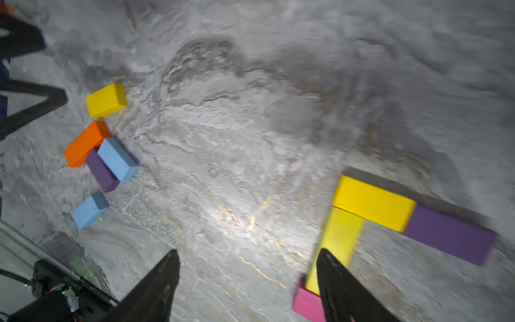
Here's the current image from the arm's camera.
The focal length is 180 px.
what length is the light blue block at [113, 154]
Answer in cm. 6.4 centimetres
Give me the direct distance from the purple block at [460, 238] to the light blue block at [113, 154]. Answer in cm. 39.7 centimetres
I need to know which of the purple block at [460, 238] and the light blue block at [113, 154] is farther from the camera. the light blue block
